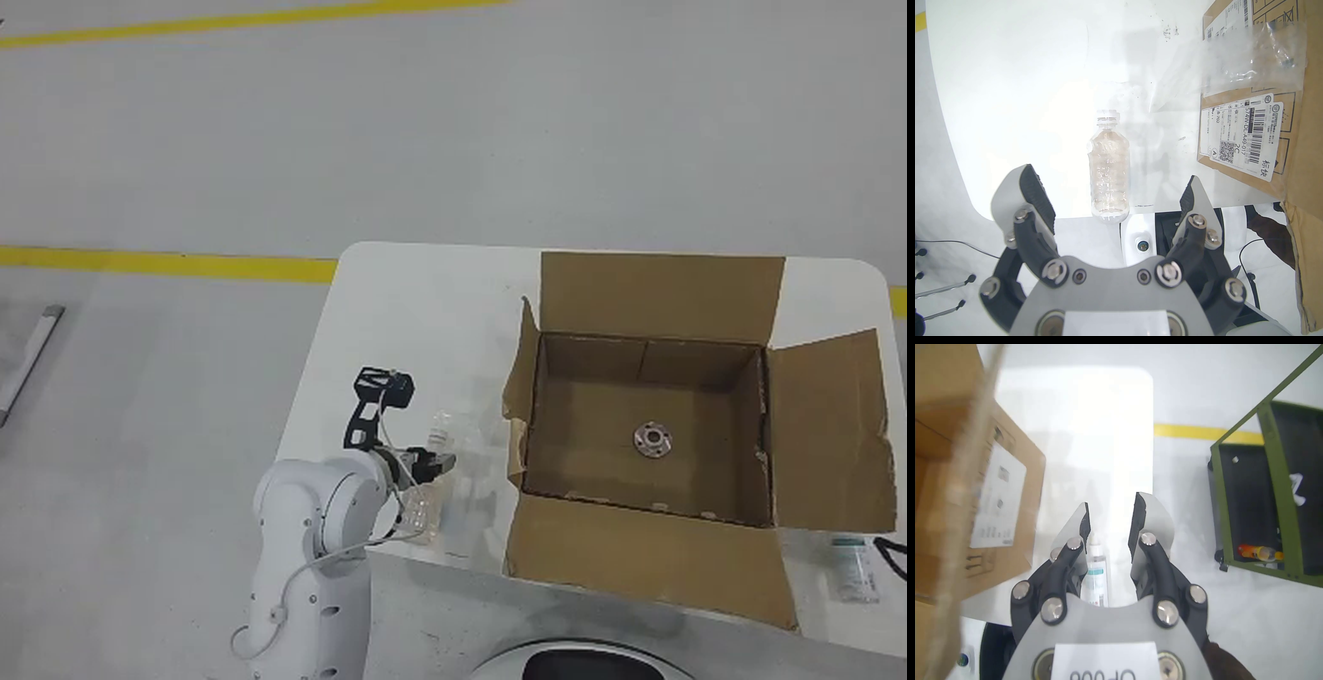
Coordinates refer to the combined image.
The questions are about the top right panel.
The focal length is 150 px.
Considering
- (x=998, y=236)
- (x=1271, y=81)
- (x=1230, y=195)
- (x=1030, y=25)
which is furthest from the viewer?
(x=998, y=236)

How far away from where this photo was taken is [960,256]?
1067mm

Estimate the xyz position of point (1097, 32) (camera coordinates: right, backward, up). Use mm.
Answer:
(-24, -222, 210)

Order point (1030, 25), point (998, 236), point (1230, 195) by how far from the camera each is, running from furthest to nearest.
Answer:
1. point (998, 236)
2. point (1230, 195)
3. point (1030, 25)

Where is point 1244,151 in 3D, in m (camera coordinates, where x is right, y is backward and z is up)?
(0.151, -0.168, 0.021)

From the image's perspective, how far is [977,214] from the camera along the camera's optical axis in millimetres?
976

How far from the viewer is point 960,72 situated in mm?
235

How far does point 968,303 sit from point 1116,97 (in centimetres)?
206.3

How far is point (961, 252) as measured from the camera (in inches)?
41.61

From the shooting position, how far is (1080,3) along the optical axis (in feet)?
0.689

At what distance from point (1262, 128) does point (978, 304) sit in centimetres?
209.0

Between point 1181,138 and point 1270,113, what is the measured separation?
143 mm

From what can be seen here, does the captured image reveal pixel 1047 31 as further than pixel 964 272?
No

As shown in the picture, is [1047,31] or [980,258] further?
[980,258]

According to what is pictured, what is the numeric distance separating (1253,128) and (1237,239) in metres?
0.781

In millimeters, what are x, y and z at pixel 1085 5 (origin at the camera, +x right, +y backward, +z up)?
(-43, -211, 246)

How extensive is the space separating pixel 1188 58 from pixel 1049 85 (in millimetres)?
228

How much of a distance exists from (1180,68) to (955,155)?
1.446 ft

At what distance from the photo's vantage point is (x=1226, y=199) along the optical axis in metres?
0.308

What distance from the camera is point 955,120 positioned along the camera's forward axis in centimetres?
25.8

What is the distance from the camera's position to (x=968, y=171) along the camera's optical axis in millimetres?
287

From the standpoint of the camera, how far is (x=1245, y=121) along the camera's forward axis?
16.4cm

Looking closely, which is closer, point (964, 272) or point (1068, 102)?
point (1068, 102)
